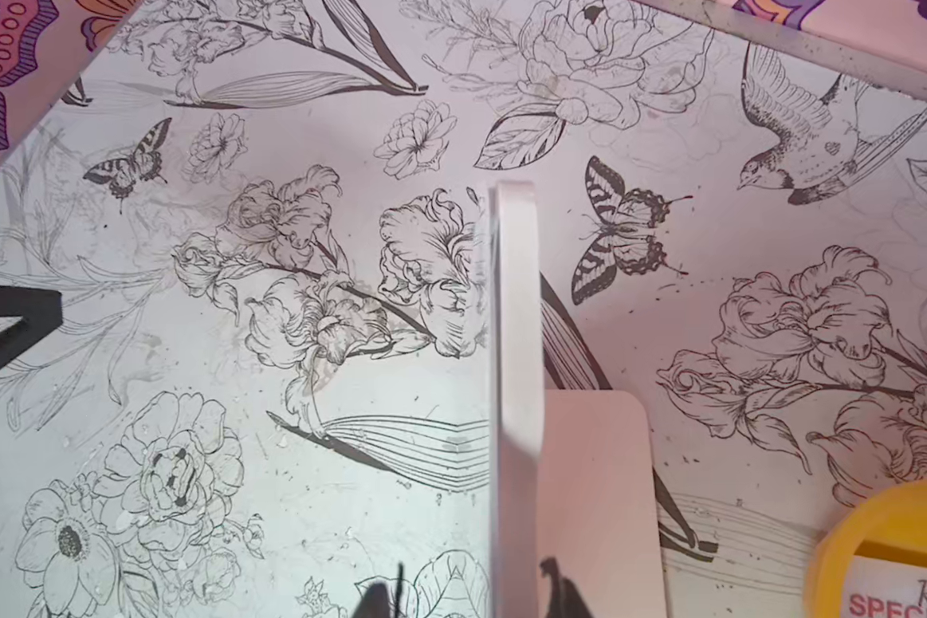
Query: Which half of the picture (right or left) would you mask so that the part of the white menu holder at pixel x=603, y=521 disappears?
Result: right
Query: Gust hitting the white menu holder at pixel x=603, y=521 on its centre-facing side: would it move right or left in the photo?
Result: right
